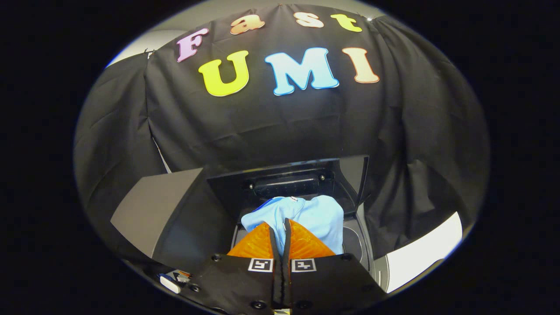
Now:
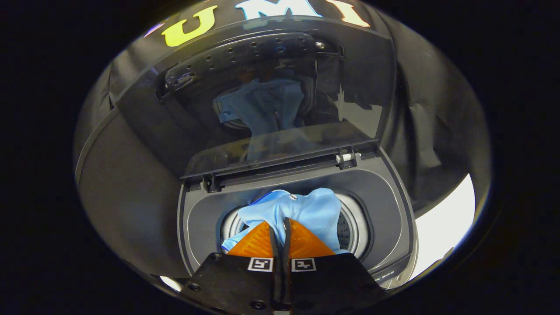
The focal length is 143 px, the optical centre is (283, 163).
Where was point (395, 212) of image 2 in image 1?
[359, 249]
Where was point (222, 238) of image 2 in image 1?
hidden
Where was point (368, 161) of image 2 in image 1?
[348, 222]
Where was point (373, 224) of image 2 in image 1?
hidden
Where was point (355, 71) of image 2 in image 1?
[340, 184]
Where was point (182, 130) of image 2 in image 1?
[252, 203]
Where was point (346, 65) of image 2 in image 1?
[335, 182]
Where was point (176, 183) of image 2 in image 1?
[232, 225]
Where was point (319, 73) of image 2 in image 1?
[321, 188]
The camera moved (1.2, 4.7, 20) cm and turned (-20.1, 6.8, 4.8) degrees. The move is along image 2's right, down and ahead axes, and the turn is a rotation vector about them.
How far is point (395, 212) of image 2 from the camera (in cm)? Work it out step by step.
Same point in image 1: (359, 249)
Lens distortion: too large to triangulate
Depth: about 14.2 cm
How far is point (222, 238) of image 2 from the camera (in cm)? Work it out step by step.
Same point in image 1: hidden, so can't triangulate
Depth: about 23.1 cm
